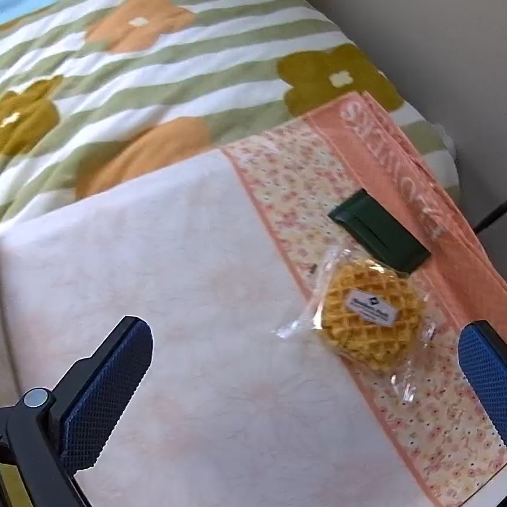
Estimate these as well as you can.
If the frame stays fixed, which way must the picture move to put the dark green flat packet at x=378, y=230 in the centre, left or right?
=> left
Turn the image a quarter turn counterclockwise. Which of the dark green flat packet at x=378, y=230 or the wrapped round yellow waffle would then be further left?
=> the dark green flat packet
